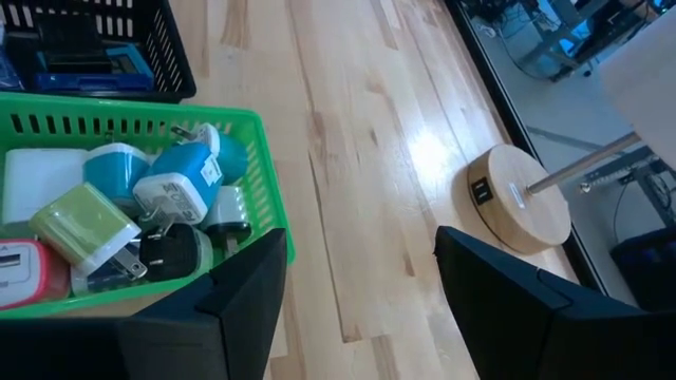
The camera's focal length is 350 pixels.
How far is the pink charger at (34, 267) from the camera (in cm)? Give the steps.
Actual size ≈ 2.6 cm
Edges: (34, 241), (34, 302)
Size in pixels = 302 − 241 = 61 px
Depth = focal length × actual size / size in pixels = 350 × 2.6 / 61 = 14.9 cm
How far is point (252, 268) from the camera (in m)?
0.08
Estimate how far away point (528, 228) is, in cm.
38.2
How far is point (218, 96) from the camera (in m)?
0.30
